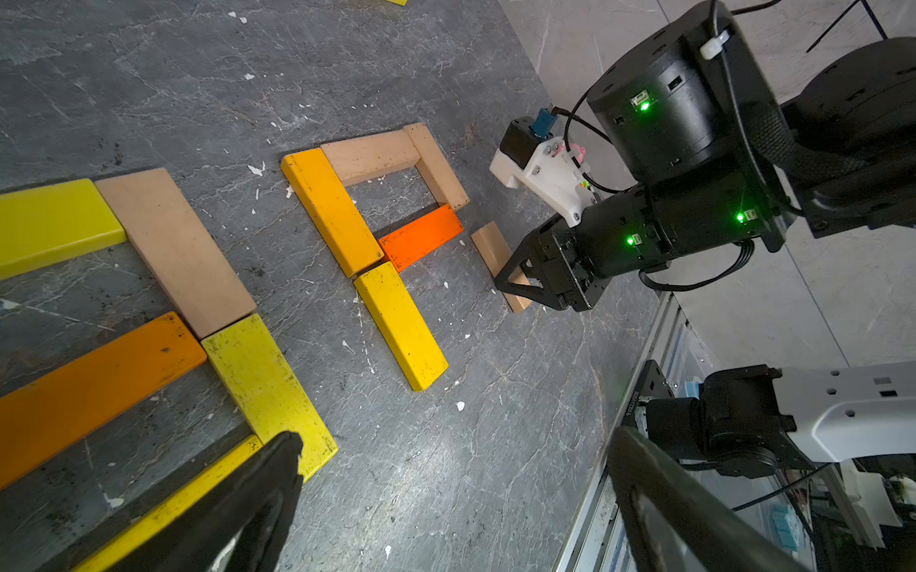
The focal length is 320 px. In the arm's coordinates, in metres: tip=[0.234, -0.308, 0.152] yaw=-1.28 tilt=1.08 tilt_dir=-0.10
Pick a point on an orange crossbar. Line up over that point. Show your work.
Orange crossbar: pixel (437, 227)
Going straight down, the gripper lands at: (332, 454)
Offset right in the picture ≈ 0.061 m
Offset up in the picture ≈ 0.170 m
Picture right, in the arm's axes = (cos(yaw), sin(yaw)) = (cos(-1.28), sin(-1.28)) = (0.287, -0.958)
Picture up, in the arm's axes = (-sin(yaw), cos(yaw)) = (0.958, 0.287)
Move = offset right × picture right + offset up × picture up = 0.061 × (0.287, -0.958) + 0.170 × (0.958, 0.287) = (0.180, -0.010) m
Goal = tip + move = (0.234, -0.308) + (0.180, -0.010) = (0.414, -0.318) m
Distance to move = √(0.180² + (-0.010)²) = 0.180 m
Already lined up (within 0.02 m)? 0.180 ≥ 0.02, so no
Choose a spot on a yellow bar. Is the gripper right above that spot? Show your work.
Yellow bar: pixel (379, 287)
Going straight down, the gripper lands at: (332, 454)
Offset right in the picture ≈ 0.016 m
Offset up in the picture ≈ 0.102 m
Picture right, in the arm's axes = (cos(yaw), sin(yaw)) = (cos(-1.28), sin(-1.28)) = (0.287, -0.958)
Picture up, in the arm's axes = (-sin(yaw), cos(yaw)) = (0.958, 0.287)
Move = offset right × picture right + offset up × picture up = 0.016 × (0.287, -0.958) + 0.102 × (0.958, 0.287) = (0.102, 0.014) m
Goal = tip + move = (0.234, -0.308) + (0.102, 0.014) = (0.336, -0.294) m
Distance to move = √(0.102² + 0.014²) = 0.103 m
Lined up (within 0.02 m)? 0.103 ≥ 0.02, so no
